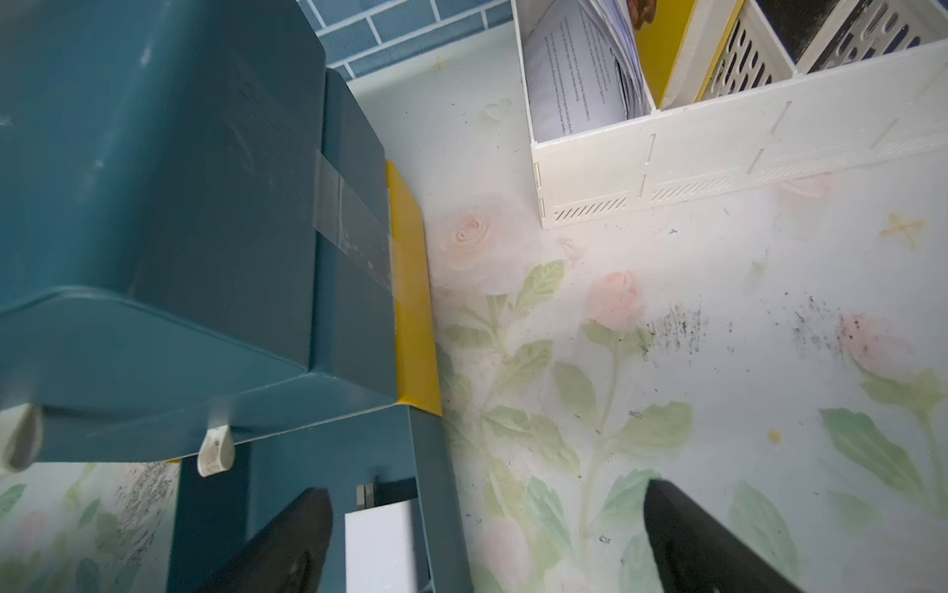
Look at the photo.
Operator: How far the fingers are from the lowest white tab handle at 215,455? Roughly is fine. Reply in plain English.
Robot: Close to 6 in.
